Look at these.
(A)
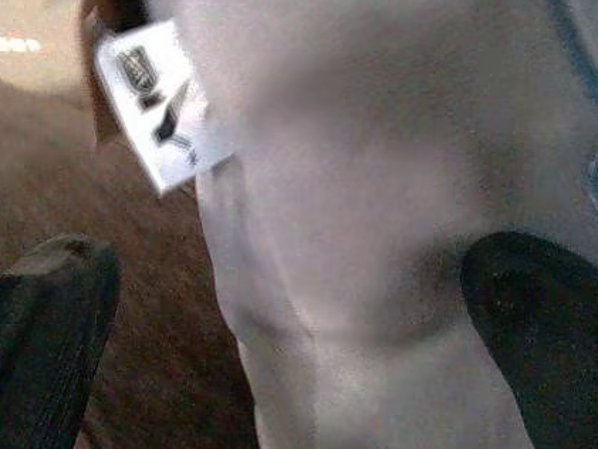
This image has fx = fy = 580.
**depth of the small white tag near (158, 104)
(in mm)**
I'd estimate 113 millimeters.

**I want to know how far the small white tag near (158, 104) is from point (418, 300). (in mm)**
Just about 62 millimeters.

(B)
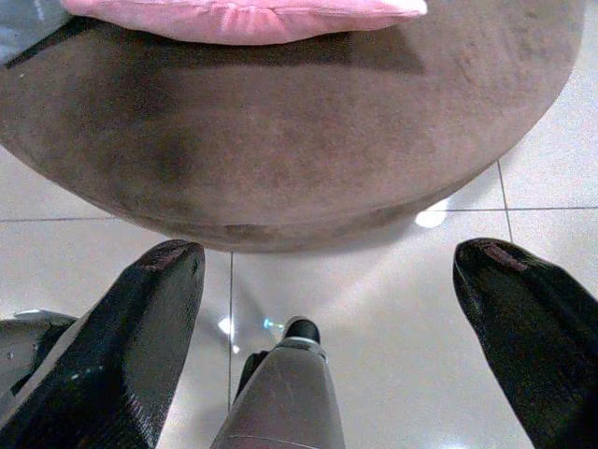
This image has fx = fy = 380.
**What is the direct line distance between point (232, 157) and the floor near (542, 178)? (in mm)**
Roughly 687 millimeters in a straight line.

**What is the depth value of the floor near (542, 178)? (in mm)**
The camera is 774 millimeters from the floor near (542, 178).

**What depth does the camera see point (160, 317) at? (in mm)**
Approximately 73 millimeters.

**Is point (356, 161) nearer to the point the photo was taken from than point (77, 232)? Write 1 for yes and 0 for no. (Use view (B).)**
1

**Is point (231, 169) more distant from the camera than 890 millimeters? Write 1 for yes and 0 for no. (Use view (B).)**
0

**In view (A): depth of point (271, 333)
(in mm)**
Somewhere near 121 millimeters.

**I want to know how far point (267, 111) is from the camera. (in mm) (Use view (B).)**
That's 386 millimeters.

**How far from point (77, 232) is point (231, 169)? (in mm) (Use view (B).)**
530 millimeters

